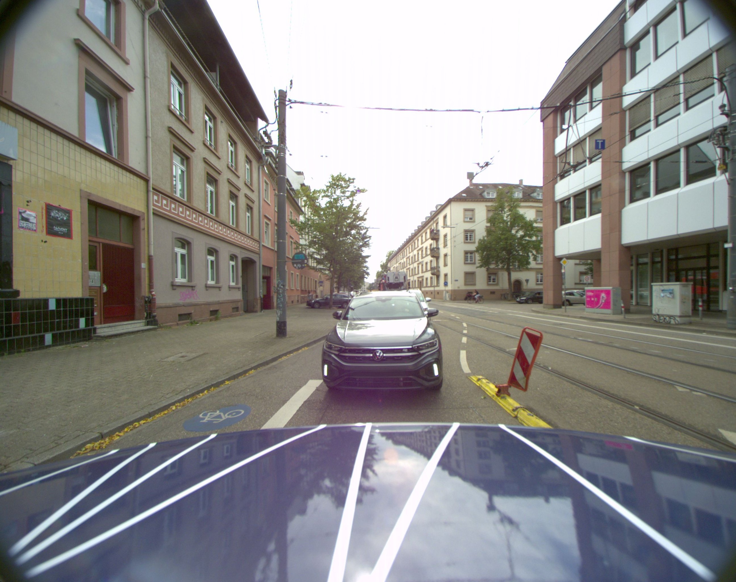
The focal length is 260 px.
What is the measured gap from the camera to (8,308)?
16.9ft

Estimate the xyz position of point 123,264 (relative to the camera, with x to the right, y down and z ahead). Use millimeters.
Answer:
(-7636, -907, 8039)

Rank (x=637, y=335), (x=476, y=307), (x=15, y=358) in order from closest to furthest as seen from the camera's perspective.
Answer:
(x=15, y=358) → (x=637, y=335) → (x=476, y=307)

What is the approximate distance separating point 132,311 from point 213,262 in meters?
5.10

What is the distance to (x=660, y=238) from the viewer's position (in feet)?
40.9

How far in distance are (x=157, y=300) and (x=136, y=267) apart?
1.36m

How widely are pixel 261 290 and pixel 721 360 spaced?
801 inches

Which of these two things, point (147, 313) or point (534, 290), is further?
point (534, 290)

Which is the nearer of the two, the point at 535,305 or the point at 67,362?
the point at 67,362

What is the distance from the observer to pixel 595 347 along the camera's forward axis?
288 inches

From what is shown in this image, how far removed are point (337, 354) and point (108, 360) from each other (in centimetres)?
581

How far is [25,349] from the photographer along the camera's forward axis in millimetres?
5357

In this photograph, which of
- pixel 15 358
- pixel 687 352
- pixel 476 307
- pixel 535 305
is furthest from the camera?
pixel 535 305

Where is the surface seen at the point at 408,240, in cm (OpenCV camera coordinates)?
(1125, -1538, 7422)

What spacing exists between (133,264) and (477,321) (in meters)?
14.4

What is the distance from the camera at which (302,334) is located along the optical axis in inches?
394

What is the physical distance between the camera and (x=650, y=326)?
36.0 ft

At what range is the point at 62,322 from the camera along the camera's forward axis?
6107 millimetres

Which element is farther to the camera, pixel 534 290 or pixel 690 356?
pixel 534 290

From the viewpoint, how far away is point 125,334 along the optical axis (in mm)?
7725

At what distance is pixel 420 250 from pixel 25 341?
191 ft

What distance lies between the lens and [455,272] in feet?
127

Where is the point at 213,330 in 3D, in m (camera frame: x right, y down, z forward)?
(-6.17, 1.44, 10.27)
